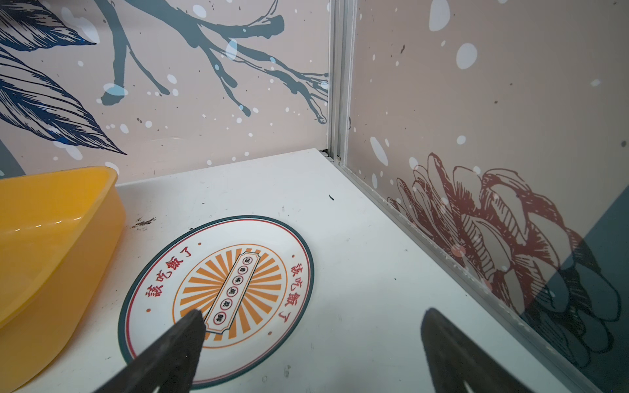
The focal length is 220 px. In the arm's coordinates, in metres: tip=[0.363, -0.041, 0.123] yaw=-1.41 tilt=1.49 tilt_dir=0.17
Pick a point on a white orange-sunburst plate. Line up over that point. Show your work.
White orange-sunburst plate: pixel (238, 272)
Going straight down, the gripper lands: below the picture
Offset right in the picture ≈ -0.084 m
Offset up in the picture ≈ 0.117 m
Picture right, in the arm's axes = (cos(yaw), sin(yaw)) = (cos(-1.41), sin(-1.41)) = (0.160, -0.987)
Picture up, in the arm's axes = (-sin(yaw), cos(yaw)) = (0.987, 0.160)
Move = offset right · picture right + offset up · picture up = -0.084 · (0.160, -0.987) + 0.117 · (0.987, 0.160) = (0.102, 0.102) m
Goal = tip + move = (0.363, -0.041) + (0.102, 0.102) = (0.465, 0.061) m
Distance to move = √(0.102² + 0.102²) = 0.144 m
Already lined up (within 0.02 m)? 0.144 ≥ 0.02, so no
